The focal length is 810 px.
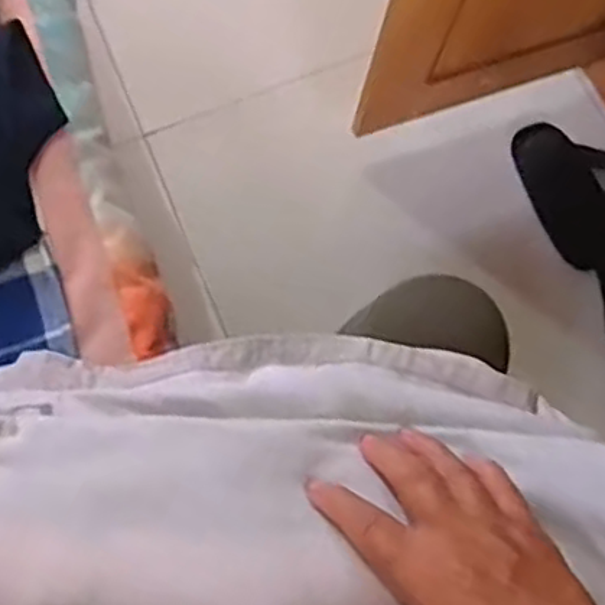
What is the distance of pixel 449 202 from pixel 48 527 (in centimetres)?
75.9

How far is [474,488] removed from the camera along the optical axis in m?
0.400

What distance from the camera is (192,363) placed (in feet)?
1.607

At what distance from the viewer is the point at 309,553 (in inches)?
16.07

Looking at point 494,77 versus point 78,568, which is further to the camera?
point 494,77

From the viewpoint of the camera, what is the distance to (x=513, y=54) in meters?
0.907

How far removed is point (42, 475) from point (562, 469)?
0.890ft

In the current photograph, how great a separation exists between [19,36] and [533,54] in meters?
0.602

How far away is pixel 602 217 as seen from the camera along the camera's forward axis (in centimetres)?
104.3

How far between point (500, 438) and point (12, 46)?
0.421 meters

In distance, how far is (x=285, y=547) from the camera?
16.09 inches

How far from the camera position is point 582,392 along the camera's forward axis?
3.390 ft

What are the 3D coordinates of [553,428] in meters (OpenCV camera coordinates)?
(0.136, 0.067, 0.463)

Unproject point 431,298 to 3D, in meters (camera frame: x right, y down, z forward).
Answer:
(0.084, -0.004, 0.547)

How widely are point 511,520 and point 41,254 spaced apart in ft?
1.128

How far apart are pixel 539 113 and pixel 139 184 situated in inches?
21.11

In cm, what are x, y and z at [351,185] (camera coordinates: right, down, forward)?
(6.4, -15.7, 107.8)

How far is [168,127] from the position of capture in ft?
3.498

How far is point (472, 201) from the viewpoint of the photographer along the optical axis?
1058 mm

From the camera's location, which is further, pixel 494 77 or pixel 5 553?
pixel 494 77
